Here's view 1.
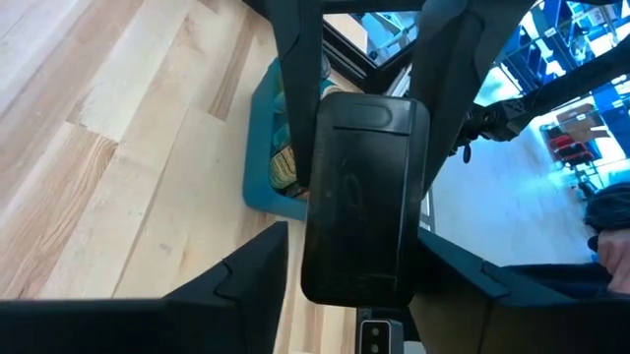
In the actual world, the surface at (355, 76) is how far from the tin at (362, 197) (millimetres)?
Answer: 531 mm
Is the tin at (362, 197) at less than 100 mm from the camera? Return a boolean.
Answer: True
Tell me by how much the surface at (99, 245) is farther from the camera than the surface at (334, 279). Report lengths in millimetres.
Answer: 176 mm
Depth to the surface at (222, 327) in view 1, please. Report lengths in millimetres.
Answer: 50 mm
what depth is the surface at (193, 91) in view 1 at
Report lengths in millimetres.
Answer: 364 mm
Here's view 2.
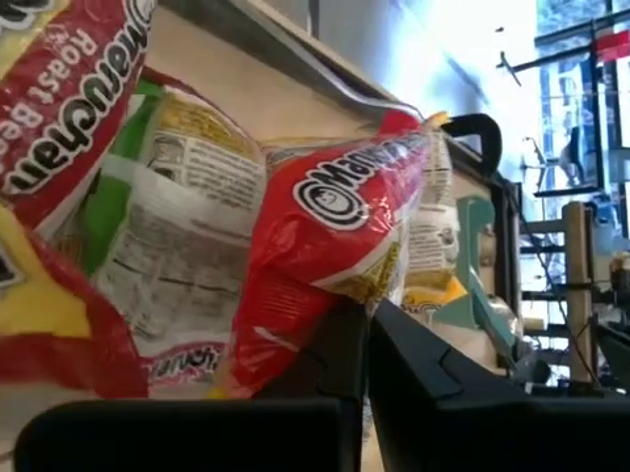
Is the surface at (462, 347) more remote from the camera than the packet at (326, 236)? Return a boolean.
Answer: True
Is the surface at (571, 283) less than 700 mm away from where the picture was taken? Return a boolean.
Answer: False
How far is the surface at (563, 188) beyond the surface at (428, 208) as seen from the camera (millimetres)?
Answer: 3712 mm
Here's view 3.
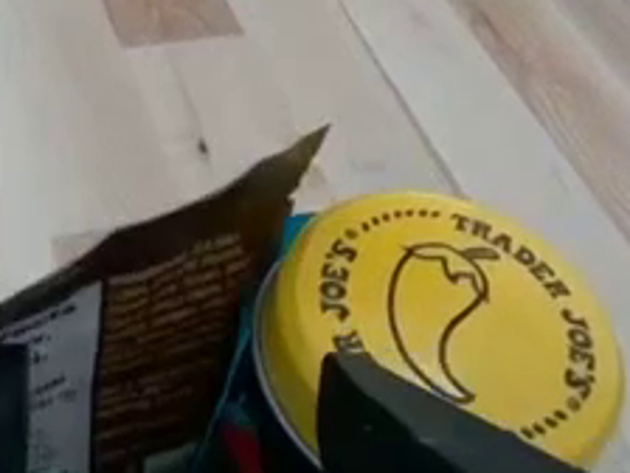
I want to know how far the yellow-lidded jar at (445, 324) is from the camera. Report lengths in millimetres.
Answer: 127 mm
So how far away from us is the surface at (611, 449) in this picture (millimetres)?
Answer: 265 mm
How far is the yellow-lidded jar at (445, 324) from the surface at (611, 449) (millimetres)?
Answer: 157 mm
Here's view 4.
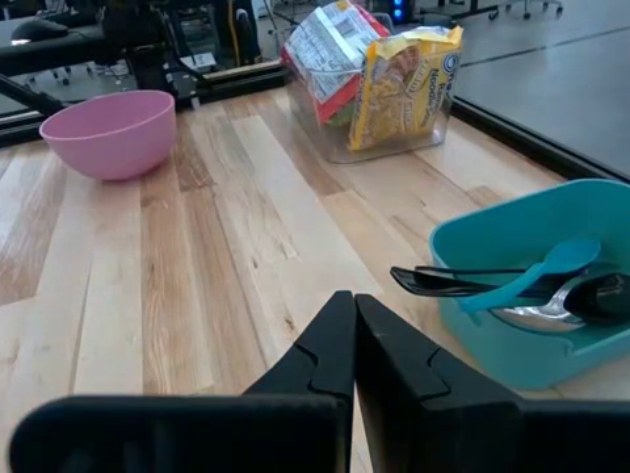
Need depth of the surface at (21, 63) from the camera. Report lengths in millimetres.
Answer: 977 mm
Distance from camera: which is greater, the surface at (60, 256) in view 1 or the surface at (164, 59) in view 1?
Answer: The surface at (164, 59) in view 1
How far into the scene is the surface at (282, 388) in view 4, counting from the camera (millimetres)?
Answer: 60 mm
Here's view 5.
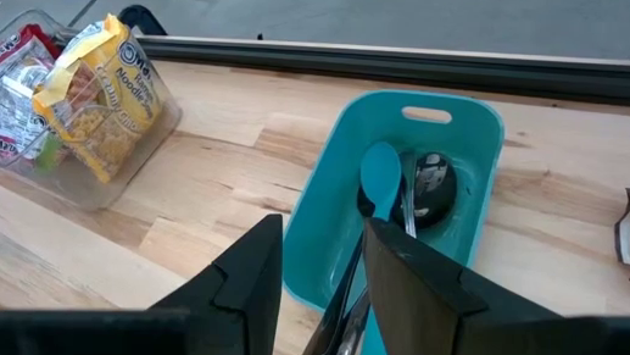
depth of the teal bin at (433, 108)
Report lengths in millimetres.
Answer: 272 mm
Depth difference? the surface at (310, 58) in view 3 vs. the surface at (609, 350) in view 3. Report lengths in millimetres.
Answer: 196 mm
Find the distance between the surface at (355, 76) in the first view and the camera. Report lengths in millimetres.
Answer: 574 mm
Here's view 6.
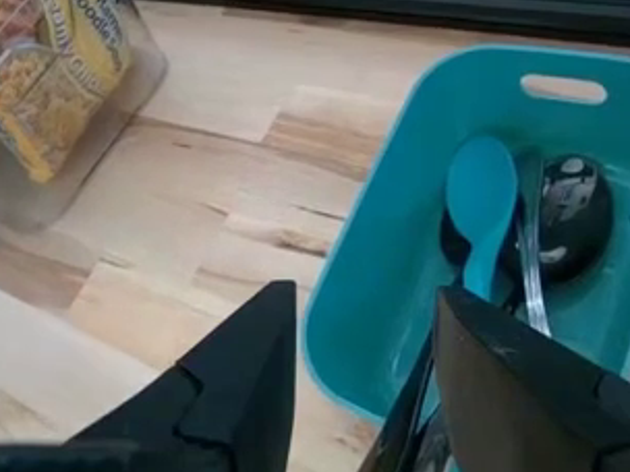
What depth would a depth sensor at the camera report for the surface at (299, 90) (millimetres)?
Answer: 381 mm
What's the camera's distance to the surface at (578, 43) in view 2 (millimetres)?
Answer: 4072 mm
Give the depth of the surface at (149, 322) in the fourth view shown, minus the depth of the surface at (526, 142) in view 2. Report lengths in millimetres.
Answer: -3968 mm
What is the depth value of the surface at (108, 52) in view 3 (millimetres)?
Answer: 305 mm
